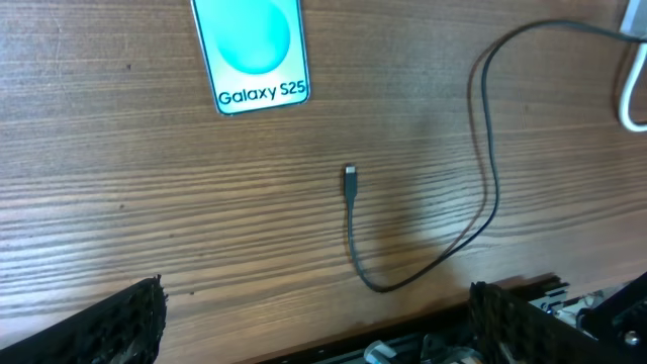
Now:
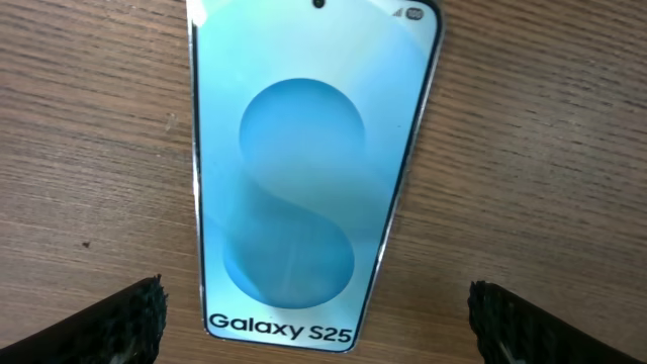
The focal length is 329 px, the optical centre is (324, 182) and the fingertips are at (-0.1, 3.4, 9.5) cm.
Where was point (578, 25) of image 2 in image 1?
out of view
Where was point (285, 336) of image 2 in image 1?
[267, 98]
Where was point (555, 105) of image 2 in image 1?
out of view
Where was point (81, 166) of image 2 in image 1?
[117, 4]
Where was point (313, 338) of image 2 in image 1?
[284, 94]
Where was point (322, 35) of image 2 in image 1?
out of view
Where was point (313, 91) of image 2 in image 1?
out of view
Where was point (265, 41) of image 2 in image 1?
out of view
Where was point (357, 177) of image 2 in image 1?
out of view
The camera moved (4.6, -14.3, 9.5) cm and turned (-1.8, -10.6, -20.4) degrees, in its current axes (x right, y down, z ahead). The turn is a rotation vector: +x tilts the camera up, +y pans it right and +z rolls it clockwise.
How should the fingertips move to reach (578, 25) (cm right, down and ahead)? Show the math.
Same point in image 1: out of view, so can't triangulate
Estimated depth ≈ 9.9 cm
Right of the camera = (x - centre x) · depth / focal length = (578 - 324) · 9.9 / 329 = 7.6 cm
Down from the camera = (y - centre y) · depth / focal length = (25 - 182) · 9.9 / 329 = -4.7 cm
From the fingertips = (right, down, depth) - fingertips = (7.6, -4.7, 9.9) - (-0.1, 3.4, 9.5) = (7.7, -8.1, 0.4) cm
Would the fingertips close on that exact spot? no
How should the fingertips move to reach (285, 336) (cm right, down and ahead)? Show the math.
Same point in image 1: (267, 98)
Lens distortion: small
With the camera's turn undone = (267, 98) rotated by (1.8, 10.6, 20.4) degrees = (362, 84)
Parallax in y = 84 - 336 = -252 px
Pixels from centre = 84 - 182 = -98 px
Depth = (focal length · move down - pixels from centre · move ahead) / parallax = (329 · (-14.3) - (-98) · 9.5) / (-252) = (-4704.7 - (-931)) / (-252) = -3773.7 / (-252) = 15.0 cm
Right of the camera = (x - centre x) · depth / focal length = (285 - 324) · 15.0 / 329 = -1.8 cm
Down from the camera = (y - centre y) · depth / focal length = (336 - 182) · 15.0 / 329 = 7.0 cm
From the fingertips = (right, down, depth) - fingertips = (-1.8, 7.0, 15.0) - (-0.1, 3.4, 9.5) = (-1.7, 3.6, 5.5) cm
Would the fingertips close on that exact spot? no
